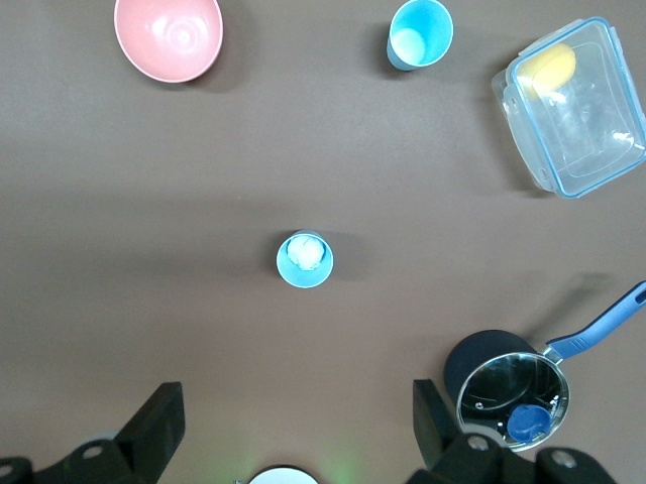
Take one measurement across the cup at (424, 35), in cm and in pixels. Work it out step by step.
Actual span: about 8.3 cm
Edges: (389, 35), (452, 35)
Span in the image = 452 - 389 = 63 px
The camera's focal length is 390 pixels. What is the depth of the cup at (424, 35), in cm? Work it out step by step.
Distance from the camera = focal length * actual span / span in the image = 390 * 8.3 / 63 = 51.4 cm
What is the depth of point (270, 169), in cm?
58.2
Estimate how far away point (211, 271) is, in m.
0.620
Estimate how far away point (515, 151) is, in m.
0.578
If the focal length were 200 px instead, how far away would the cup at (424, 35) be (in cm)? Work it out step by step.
Distance from the camera = focal length * actual span / span in the image = 200 * 8.3 / 63 = 26.3 cm
